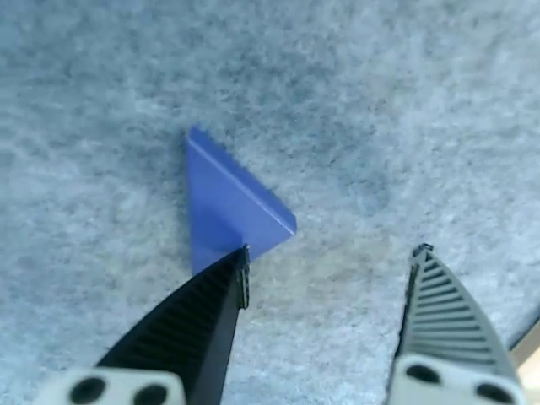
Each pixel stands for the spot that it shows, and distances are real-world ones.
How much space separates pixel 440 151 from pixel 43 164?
0.394ft

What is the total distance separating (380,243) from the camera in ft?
0.46

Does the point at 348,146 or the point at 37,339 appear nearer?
the point at 348,146

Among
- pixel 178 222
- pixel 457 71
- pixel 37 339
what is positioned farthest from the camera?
pixel 37 339

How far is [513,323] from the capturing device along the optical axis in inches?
6.66

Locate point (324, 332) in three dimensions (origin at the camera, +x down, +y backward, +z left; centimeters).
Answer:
(6.2, -17.9, -2.9)

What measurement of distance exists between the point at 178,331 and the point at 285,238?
0.176ft

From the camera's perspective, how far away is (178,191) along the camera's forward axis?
0.12 m

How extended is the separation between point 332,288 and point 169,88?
101mm

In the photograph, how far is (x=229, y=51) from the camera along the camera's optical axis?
97 mm

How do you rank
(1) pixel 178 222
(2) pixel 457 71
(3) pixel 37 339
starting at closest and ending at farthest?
(2) pixel 457 71
(1) pixel 178 222
(3) pixel 37 339

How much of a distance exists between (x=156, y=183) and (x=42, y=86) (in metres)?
0.04

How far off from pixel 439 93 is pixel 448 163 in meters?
0.02

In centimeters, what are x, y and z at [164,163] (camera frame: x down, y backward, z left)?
(-1.1, -11.9, 3.0)

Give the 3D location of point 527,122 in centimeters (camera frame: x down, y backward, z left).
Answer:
(-2.1, -10.6, -7.3)

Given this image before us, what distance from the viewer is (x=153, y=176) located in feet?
0.40

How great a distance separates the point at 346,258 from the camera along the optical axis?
14.5cm

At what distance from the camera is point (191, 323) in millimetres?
96

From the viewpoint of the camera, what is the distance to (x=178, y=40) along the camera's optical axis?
0.312 ft

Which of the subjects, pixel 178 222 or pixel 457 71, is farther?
pixel 178 222

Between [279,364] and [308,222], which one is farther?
[279,364]

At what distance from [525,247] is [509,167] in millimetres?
40

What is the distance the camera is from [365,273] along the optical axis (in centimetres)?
15.0
